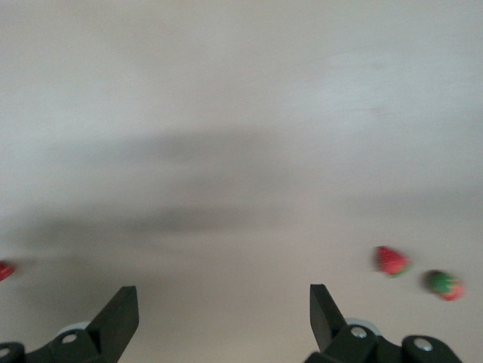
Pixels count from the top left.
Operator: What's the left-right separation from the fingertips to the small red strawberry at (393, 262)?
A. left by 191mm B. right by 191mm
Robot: B
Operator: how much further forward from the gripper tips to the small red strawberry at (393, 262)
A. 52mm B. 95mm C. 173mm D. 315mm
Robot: C
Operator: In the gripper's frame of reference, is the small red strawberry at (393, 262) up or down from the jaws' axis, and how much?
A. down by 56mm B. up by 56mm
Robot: A
